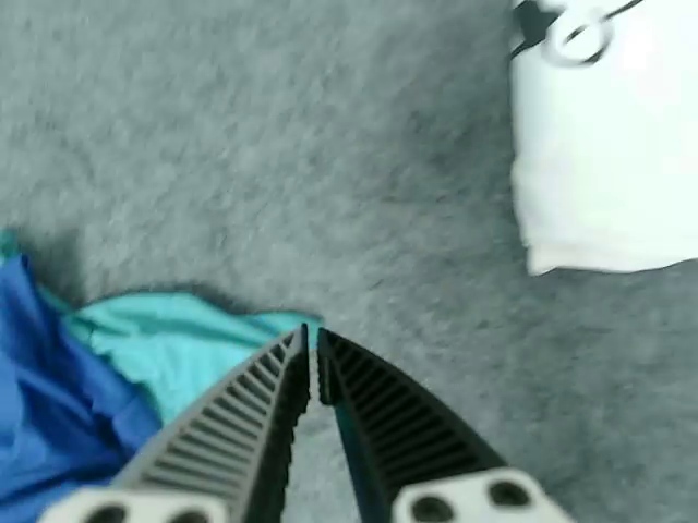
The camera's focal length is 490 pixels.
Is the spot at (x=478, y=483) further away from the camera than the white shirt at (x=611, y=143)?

no

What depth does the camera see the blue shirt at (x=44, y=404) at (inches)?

9.8

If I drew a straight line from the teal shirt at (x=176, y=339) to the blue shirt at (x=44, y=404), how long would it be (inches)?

2.8

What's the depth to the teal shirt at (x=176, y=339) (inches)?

10.0

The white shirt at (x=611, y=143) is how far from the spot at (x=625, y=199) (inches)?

1.1

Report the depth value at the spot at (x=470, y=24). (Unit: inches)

10.6

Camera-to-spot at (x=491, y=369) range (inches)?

10.3

